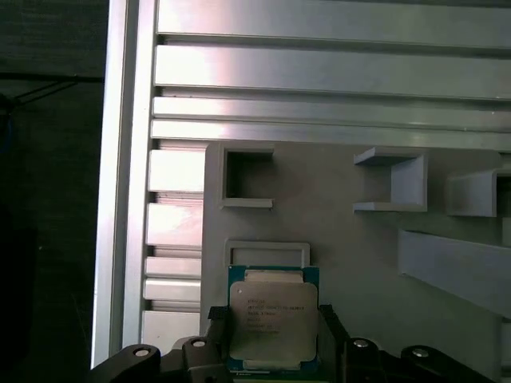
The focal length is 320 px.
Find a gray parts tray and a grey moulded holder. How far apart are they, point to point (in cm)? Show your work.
Gray parts tray: at (313, 181), depth ~ 22.9 cm
Grey moulded holder: at (407, 177), depth ~ 20.5 cm
Gap in the image plane ~ 5.7 cm
Depth gap = 22.9 - 20.5 = 2.4 cm
Total distance = sqrt(gap in the image plane**2 + depth gap**2) = sqrt(5.7**2 + 2.4**2) = 6.2 cm
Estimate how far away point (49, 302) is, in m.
1.061
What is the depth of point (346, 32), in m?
0.239
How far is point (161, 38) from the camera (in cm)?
24.1
